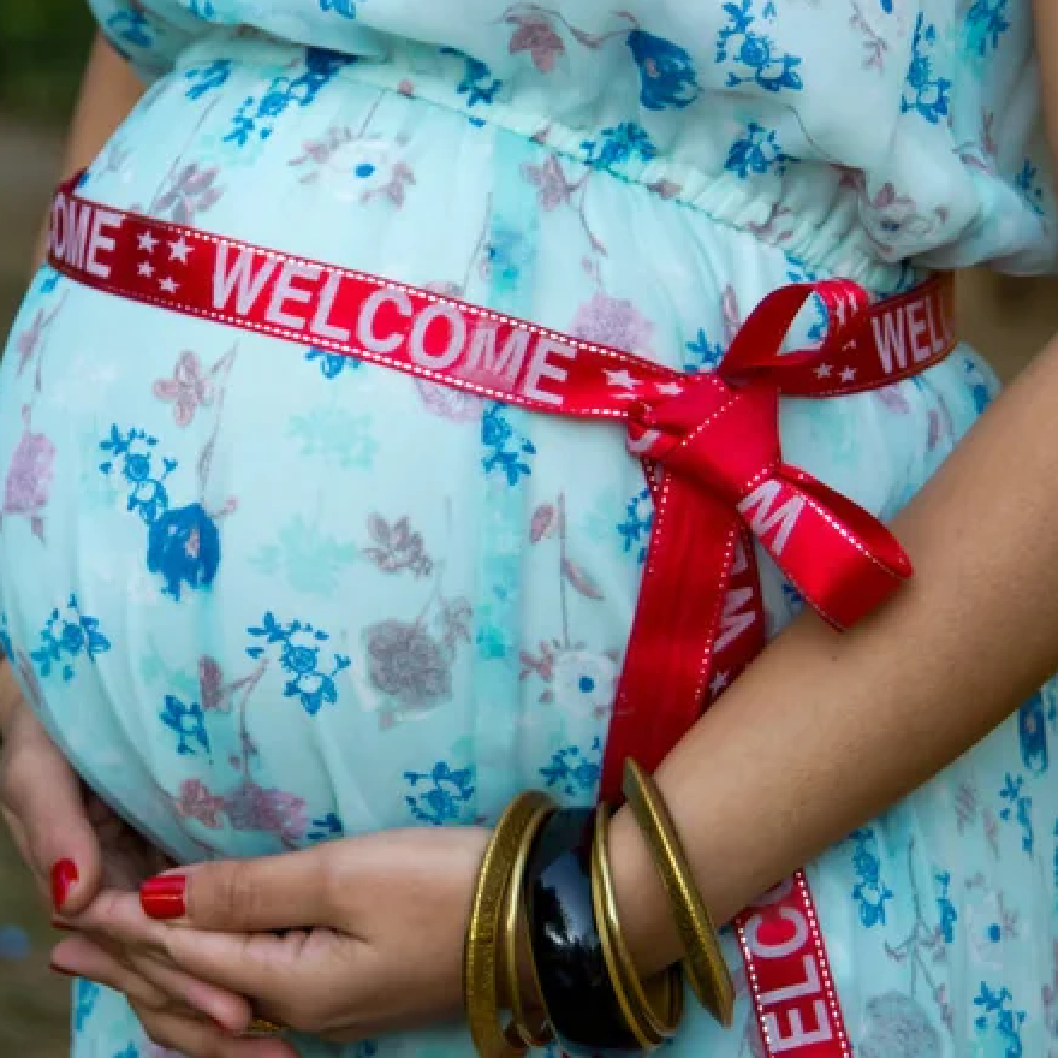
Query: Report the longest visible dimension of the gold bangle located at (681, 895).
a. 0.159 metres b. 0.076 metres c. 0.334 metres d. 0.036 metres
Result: b.
